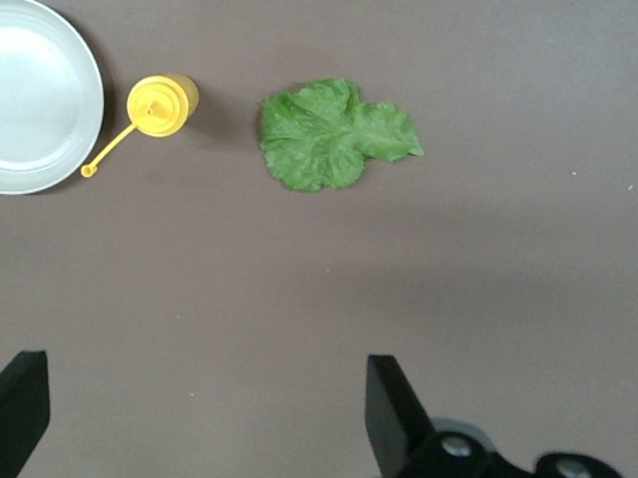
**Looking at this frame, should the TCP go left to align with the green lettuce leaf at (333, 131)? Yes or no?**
No.

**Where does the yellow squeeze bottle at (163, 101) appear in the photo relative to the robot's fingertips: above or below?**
Above.

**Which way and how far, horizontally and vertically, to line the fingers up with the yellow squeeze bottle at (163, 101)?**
2.0 inches to the left, 3.2 inches up.

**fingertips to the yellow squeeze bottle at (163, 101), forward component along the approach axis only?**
10.2 inches.

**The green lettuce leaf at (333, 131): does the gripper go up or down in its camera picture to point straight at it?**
Up.

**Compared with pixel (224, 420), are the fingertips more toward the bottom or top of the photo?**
Top.

